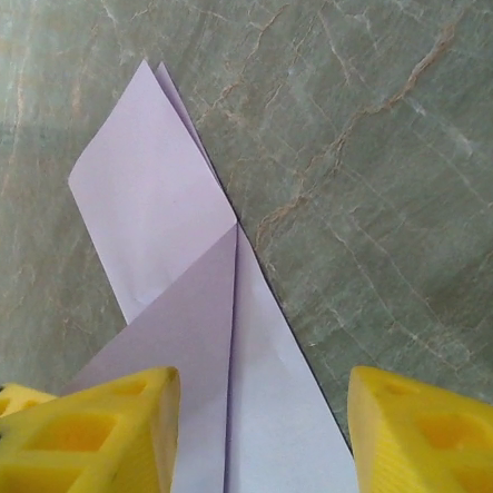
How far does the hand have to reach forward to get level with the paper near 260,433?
roughly 4.5 centimeters
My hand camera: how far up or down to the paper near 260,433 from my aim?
down: 7.1 centimeters
